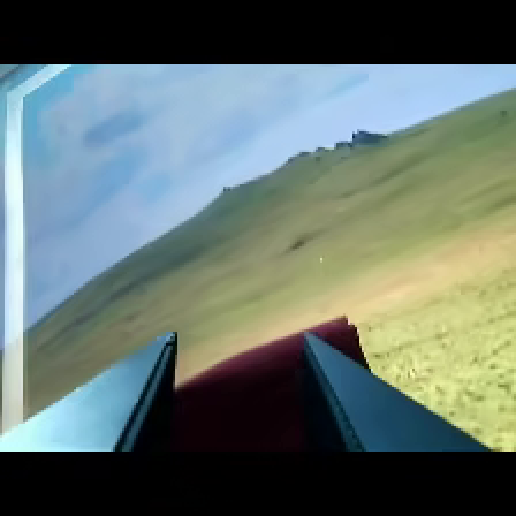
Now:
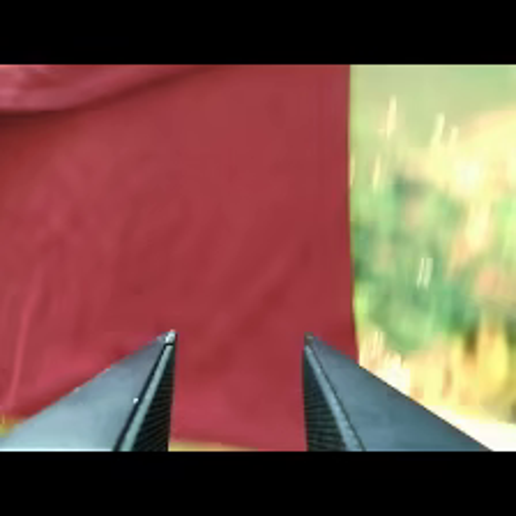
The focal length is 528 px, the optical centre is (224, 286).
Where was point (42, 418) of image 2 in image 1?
on the gripper
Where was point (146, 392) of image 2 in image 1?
on the gripper
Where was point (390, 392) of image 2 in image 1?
on the gripper
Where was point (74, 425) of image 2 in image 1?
on the gripper
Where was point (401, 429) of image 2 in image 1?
on the gripper
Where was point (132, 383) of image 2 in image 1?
on the gripper
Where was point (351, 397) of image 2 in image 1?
on the gripper
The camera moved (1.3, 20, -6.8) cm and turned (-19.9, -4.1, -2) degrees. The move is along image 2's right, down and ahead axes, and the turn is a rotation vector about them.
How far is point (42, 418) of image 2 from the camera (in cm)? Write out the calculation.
In image 1: it moves with the camera, so can't triangulate
Depth by eye ≈ 10.8 cm
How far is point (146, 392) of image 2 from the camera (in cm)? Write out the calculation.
In image 1: it moves with the camera, so can't triangulate
Depth by eye ≈ 12.8 cm
